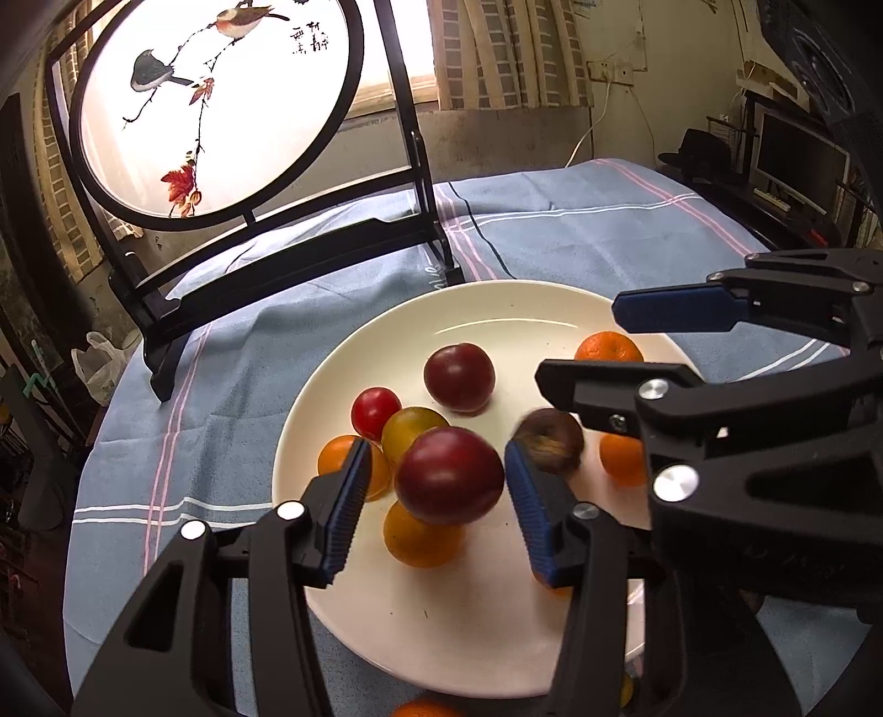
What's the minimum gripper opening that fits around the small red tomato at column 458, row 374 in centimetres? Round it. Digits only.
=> 4
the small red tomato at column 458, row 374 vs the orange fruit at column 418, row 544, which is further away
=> small red tomato
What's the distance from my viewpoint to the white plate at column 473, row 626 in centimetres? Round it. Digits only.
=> 12
